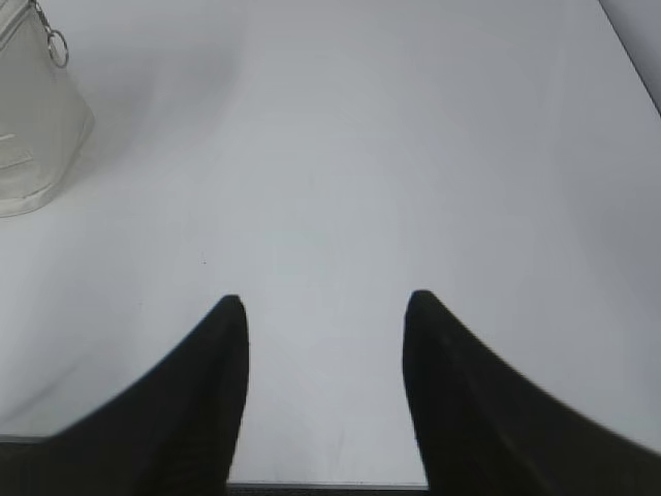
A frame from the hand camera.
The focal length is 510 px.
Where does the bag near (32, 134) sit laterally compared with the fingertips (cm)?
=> 22.2 cm left.
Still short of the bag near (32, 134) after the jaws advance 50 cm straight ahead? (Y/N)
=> N.
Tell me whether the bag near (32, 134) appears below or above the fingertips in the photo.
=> Above.
